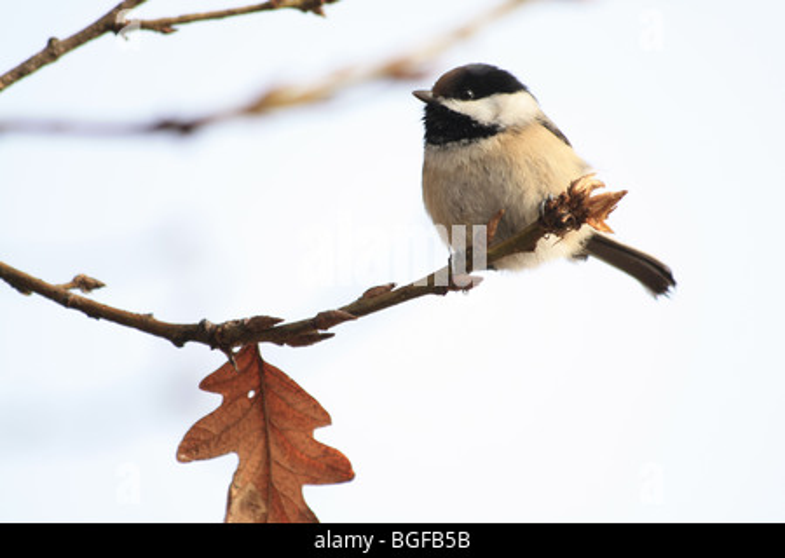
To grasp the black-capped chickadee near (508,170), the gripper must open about 2.4 inches.
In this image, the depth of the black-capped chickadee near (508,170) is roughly 19.2 inches.
